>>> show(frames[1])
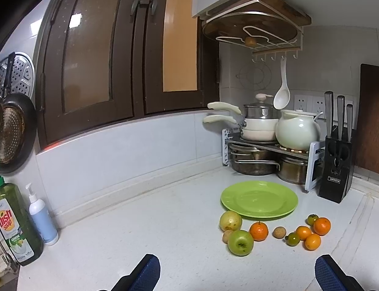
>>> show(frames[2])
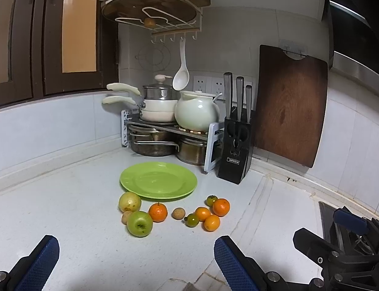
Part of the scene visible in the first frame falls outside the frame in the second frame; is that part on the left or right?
left
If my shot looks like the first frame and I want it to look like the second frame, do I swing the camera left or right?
right
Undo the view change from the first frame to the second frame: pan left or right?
left
